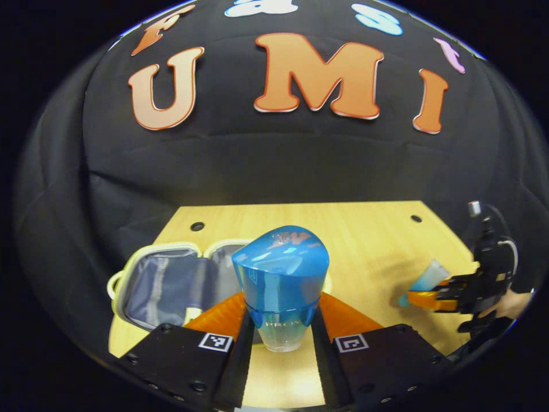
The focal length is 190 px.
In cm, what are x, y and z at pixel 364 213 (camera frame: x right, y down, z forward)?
(35.6, 3.1, 66.1)

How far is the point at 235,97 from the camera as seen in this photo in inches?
16.52

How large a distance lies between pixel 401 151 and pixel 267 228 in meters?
0.588

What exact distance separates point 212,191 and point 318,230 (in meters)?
0.417

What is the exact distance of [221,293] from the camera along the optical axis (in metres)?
0.359

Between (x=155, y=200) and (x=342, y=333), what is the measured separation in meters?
0.798

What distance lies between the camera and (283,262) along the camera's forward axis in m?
0.077

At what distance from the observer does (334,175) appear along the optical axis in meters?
0.622

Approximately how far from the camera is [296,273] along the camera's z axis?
2.92 inches

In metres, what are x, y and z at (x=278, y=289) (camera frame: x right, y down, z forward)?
(0.002, 0.044, 0.076)

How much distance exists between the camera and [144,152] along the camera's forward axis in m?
0.502

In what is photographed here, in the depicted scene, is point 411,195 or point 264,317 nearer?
point 264,317

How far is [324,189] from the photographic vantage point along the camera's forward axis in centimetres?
66.3

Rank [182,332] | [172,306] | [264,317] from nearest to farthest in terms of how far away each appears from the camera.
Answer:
1. [182,332]
2. [264,317]
3. [172,306]

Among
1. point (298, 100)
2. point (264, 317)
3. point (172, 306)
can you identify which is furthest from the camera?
point (298, 100)

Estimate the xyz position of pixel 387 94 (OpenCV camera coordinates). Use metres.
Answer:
(0.339, -0.394, 0.381)

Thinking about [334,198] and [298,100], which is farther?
[334,198]

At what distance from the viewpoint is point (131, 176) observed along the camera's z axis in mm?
551

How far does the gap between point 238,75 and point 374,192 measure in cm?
68.5

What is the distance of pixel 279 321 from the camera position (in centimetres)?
8.8

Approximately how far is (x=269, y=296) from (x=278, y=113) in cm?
53.3

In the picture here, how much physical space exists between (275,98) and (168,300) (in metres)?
0.641

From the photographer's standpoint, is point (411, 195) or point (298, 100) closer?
point (298, 100)
